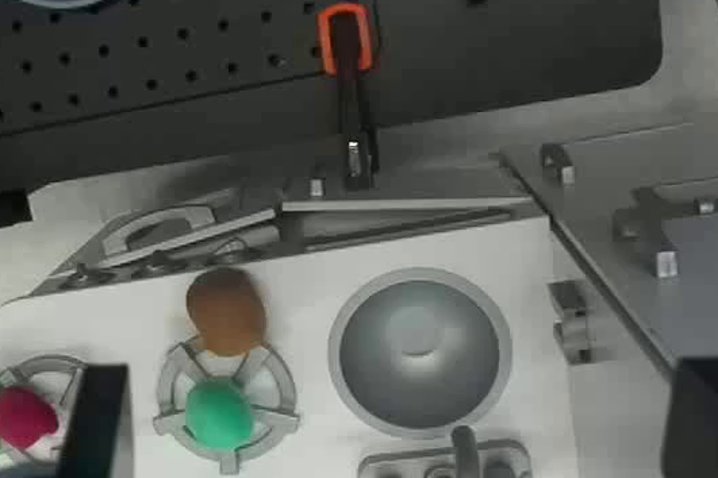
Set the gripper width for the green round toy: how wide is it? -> 58 millimeters
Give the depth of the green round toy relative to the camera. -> 858 millimeters
